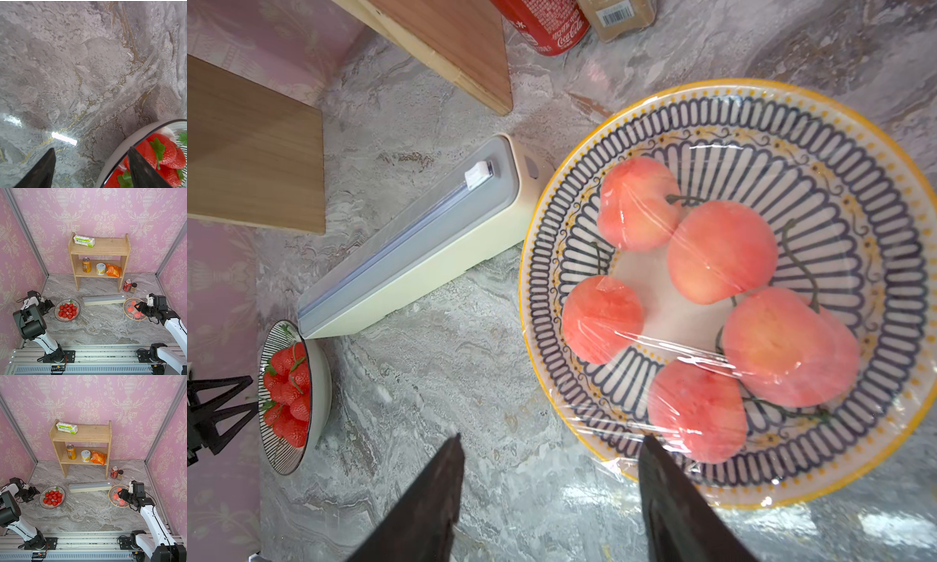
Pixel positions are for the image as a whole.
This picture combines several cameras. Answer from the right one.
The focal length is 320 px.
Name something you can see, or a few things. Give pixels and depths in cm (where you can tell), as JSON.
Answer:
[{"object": "plastic wrap", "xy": [650, 295], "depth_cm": 21.4}, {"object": "peach plate", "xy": [925, 302]}]

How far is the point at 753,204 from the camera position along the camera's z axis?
18.5cm

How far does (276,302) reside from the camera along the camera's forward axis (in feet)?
1.890

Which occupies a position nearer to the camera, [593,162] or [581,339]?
[581,339]

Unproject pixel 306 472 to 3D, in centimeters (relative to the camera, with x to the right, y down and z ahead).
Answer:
(-40.2, 28.0, 47.7)

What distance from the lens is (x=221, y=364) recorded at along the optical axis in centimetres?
60.8

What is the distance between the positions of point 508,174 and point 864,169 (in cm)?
18.2

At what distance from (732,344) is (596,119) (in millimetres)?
181

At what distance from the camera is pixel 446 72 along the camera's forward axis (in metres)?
0.229

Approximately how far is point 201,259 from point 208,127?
40.5 centimetres

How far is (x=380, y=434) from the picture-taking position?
37.5 cm

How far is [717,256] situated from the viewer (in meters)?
0.147

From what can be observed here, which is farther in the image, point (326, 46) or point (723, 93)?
point (326, 46)

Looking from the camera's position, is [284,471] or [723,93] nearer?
[723,93]

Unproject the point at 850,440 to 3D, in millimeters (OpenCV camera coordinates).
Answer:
(124, 64, 143)

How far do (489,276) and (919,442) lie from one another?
0.909 feet

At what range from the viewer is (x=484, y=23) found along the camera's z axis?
0.268 metres

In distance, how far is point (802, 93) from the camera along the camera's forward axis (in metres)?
0.148
